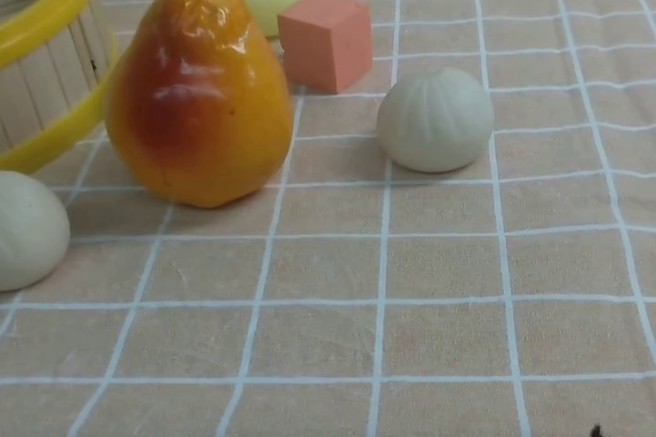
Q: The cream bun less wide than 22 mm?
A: No
